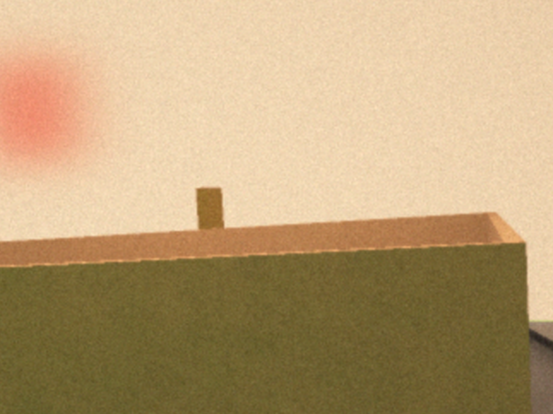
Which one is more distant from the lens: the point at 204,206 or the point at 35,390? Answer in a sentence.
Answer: In terms of distance to the camera, between the point at 204,206 and the point at 35,390 the larger belongs to the point at 204,206.
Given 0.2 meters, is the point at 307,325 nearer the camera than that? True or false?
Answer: False.
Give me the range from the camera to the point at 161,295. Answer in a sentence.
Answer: Measured from the camera, the point at 161,295 is 0.342 meters away.
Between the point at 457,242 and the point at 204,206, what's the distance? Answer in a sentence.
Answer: In the real scene, the point at 457,242 and the point at 204,206 are separated by 1.893 meters, point to point.
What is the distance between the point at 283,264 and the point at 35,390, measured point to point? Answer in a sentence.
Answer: Measured in 3D, the distance from the point at 283,264 to the point at 35,390 is 0.130 meters.
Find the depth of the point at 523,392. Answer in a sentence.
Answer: The z-distance from the camera to the point at 523,392 is 0.311 meters.
